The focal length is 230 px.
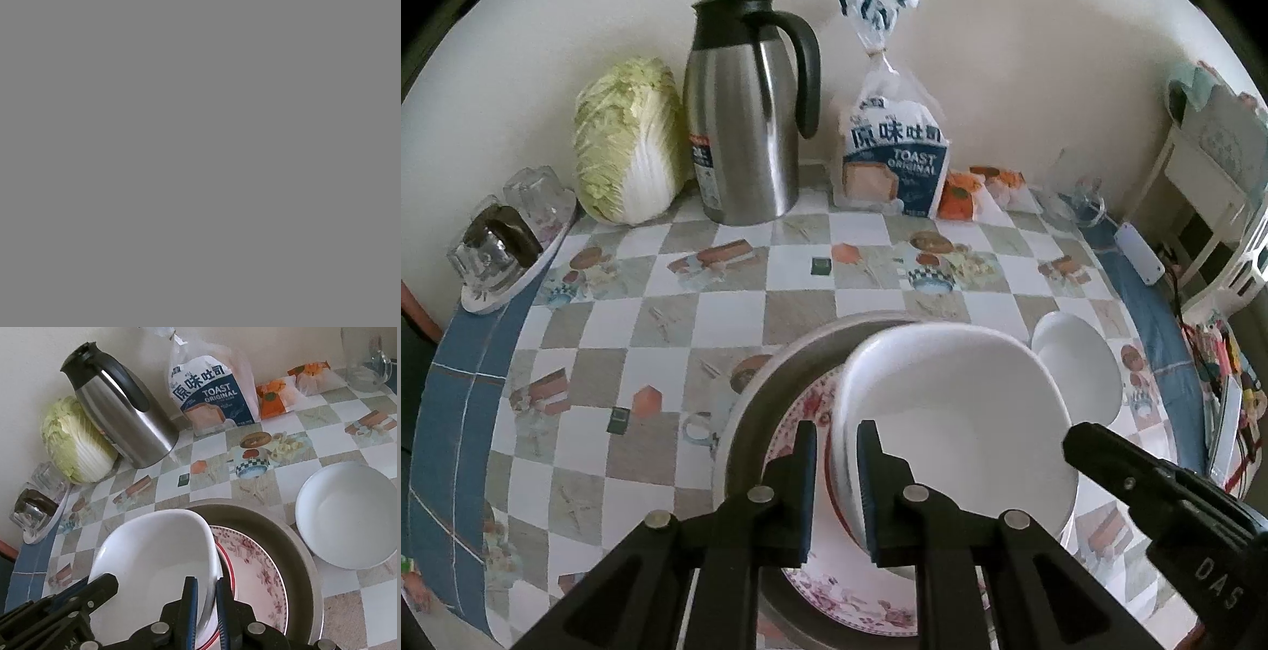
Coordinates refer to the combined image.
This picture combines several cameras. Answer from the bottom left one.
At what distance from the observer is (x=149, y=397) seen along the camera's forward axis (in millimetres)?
415

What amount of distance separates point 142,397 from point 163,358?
0.567 feet

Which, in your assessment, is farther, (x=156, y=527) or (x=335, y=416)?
(x=335, y=416)

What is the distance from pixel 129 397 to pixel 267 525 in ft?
0.900

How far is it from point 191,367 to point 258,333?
0.644 feet

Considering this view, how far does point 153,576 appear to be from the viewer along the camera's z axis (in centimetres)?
18.3

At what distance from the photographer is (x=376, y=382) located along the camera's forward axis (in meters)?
0.303

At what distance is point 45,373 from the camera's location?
0.430 metres

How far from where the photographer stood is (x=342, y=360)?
1.278 ft

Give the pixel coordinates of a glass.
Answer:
(363, 362)

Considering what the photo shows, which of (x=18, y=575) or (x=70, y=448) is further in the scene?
(x=18, y=575)

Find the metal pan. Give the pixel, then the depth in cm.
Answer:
(303,558), 16.6 cm

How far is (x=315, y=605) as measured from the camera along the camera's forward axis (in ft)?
0.457

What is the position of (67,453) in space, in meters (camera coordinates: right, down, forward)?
(-0.272, -0.082, 0.421)

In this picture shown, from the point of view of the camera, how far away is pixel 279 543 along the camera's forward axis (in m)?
0.190

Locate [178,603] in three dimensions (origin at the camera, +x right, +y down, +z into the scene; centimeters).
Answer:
(-0.9, 5.1, 9.3)

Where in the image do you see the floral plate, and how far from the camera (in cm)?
(254, 581), 19.7 cm

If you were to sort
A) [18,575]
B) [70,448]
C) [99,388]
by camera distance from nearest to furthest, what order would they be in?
[99,388], [70,448], [18,575]

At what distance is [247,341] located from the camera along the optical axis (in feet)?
1.316

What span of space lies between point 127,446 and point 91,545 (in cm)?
20.2
